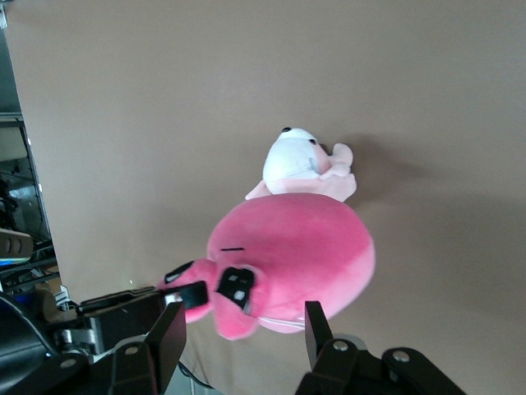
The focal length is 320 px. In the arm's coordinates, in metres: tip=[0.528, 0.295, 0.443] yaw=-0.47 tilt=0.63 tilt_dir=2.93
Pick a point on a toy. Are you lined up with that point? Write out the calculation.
Toy: pixel (304, 251)
Going straight down, the gripper lands at: (304, 264)
Offset right in the picture ≈ -0.005 m
Offset up in the picture ≈ 0.004 m
Picture right, in the arm's axes = (cos(yaw), sin(yaw)) = (cos(-0.47), sin(-0.47)) = (0.892, -0.453)
Picture up, in the arm's axes = (-sin(yaw), cos(yaw)) = (0.453, 0.892)
Move = offset right * picture right + offset up * picture up = -0.005 * (0.892, -0.453) + 0.004 * (0.453, 0.892) = (-0.003, 0.006) m
Goal = tip + move = (0.528, 0.295) + (-0.003, 0.006) = (0.525, 0.301) m
Length of the move = sqrt((-0.003)^2 + 0.006^2) = 0.007 m
Lined up (within 0.02 m)? 0.007 < 0.02, so yes
